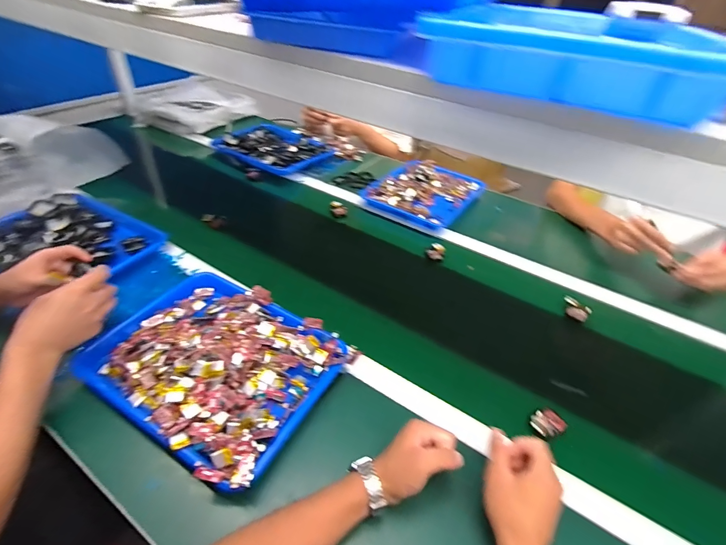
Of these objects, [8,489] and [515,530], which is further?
[8,489]

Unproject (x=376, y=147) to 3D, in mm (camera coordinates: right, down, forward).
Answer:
(45, -431, 1269)

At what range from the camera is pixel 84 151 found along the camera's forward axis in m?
0.893

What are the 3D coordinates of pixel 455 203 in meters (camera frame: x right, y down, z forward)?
(0.243, -0.181, 0.966)

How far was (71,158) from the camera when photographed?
2.821 ft

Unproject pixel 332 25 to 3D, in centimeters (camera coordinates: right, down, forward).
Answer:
(-3.5, -28.1, 41.9)

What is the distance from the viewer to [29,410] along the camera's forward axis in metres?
0.439

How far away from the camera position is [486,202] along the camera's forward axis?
1.053m

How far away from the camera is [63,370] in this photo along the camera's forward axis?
1.729ft

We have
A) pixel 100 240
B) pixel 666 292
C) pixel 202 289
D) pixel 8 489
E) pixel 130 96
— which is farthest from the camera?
pixel 130 96

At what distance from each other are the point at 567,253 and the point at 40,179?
1237mm

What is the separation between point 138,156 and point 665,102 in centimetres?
155.6

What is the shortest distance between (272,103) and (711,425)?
2.099 m

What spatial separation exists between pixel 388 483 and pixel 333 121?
1.034 metres

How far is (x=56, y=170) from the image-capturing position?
819 mm

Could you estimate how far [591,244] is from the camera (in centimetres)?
92.7

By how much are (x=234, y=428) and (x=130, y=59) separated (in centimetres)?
131.1

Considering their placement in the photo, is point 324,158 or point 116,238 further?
point 324,158

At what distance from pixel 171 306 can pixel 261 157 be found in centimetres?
58.5

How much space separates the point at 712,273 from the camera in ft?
2.261

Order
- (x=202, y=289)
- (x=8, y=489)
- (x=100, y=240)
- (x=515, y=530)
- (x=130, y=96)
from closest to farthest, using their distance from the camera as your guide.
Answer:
(x=515, y=530), (x=8, y=489), (x=202, y=289), (x=100, y=240), (x=130, y=96)

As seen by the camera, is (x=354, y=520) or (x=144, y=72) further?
(x=144, y=72)

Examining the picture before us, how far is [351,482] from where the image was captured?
0.402 meters
